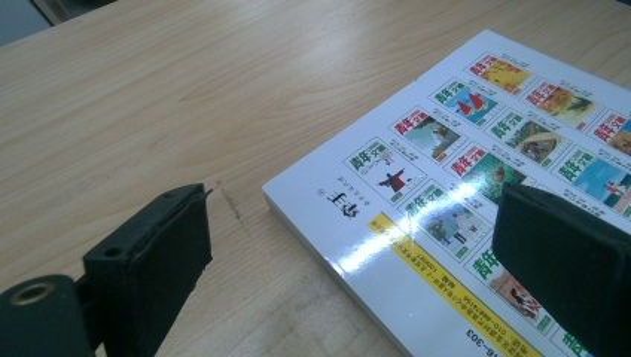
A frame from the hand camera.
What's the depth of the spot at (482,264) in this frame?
13.1 centimetres

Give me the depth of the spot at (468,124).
17.1 centimetres

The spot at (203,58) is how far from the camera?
25.0 centimetres

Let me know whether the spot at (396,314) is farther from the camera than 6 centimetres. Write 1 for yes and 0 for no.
1

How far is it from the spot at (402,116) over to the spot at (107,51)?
25.0 centimetres

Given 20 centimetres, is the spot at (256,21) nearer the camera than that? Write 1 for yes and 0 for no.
0

